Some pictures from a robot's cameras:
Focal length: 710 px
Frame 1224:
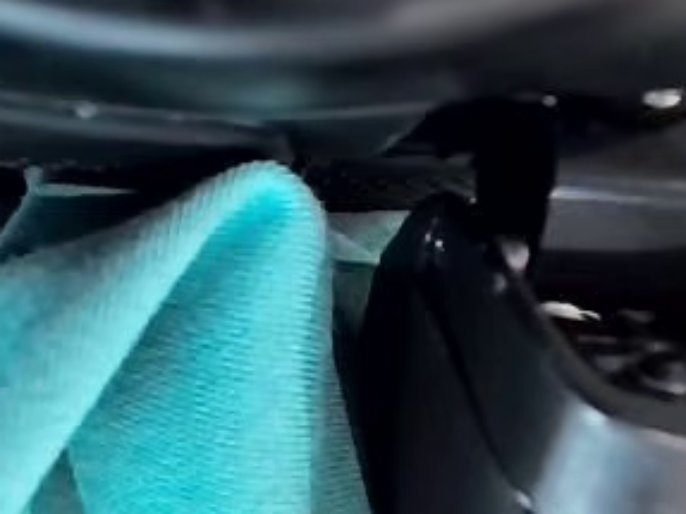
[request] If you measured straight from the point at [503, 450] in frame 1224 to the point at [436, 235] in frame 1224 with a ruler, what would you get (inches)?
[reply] approx. 0.8 in
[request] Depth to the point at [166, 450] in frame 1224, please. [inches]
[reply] approx. 2.2 in
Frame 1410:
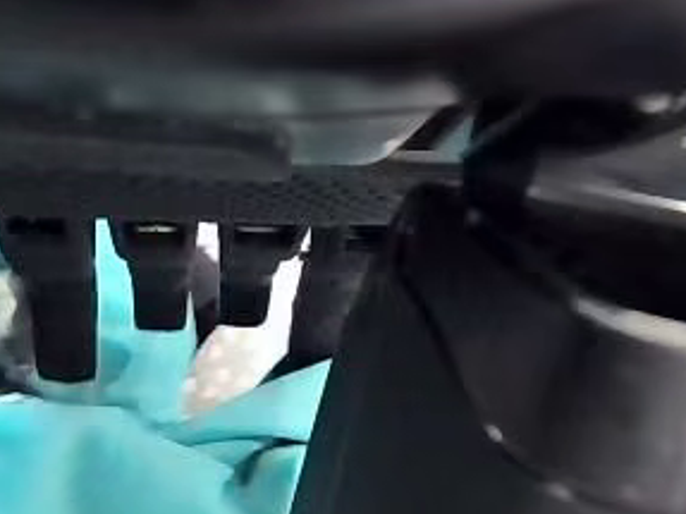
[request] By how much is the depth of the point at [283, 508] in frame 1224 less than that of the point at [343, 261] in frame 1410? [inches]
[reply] 2.8 in
